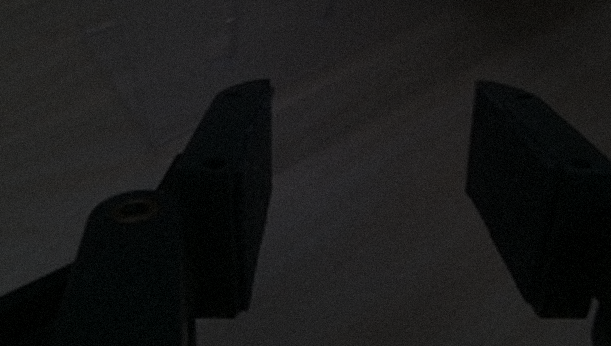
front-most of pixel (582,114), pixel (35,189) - Pixel (35,189)
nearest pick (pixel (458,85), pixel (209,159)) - Pixel (209,159)
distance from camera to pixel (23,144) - 18.6 cm
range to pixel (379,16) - 20.4 cm
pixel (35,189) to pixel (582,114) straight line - 20.1 cm
